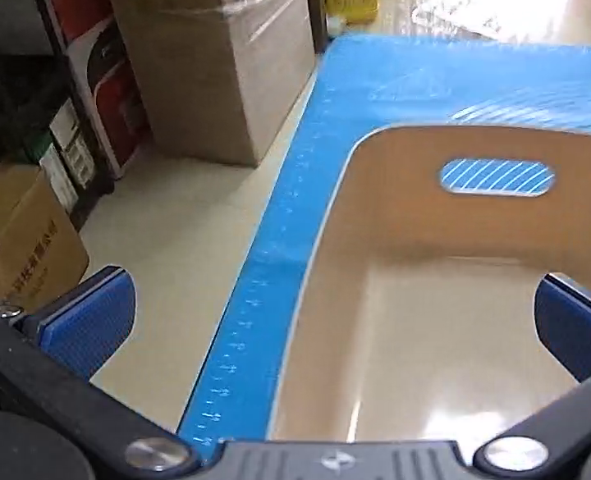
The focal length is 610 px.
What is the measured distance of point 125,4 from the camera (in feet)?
3.378

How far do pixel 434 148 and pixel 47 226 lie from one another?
77.8 cm

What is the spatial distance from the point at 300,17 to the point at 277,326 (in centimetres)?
102.1

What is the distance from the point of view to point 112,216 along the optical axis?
1208 mm

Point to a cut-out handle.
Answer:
(498,177)

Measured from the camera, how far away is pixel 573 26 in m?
1.479

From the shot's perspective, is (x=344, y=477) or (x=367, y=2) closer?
(x=344, y=477)

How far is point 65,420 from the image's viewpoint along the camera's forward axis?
70 millimetres

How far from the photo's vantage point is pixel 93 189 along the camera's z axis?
1212 millimetres

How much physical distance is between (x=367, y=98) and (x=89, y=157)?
2.464ft

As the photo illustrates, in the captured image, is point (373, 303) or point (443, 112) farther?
point (443, 112)

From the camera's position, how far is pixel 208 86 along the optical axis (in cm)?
112.3

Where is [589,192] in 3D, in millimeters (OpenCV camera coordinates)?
(204, -28, 392)

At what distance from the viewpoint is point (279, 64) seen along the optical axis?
1.245 metres

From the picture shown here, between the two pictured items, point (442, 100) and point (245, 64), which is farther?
point (245, 64)

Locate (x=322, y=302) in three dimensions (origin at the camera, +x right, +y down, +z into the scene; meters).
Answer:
(0.016, 0.037, 0.357)

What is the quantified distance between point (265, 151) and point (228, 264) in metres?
0.299

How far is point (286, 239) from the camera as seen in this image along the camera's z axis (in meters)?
0.504
